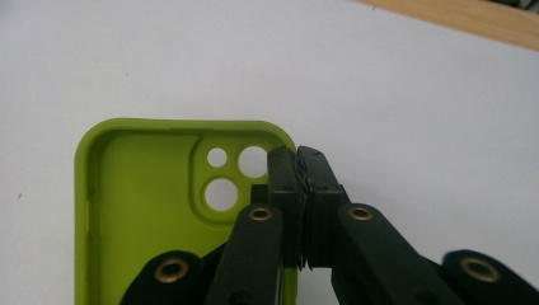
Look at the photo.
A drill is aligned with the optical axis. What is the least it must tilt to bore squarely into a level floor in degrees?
around 28°
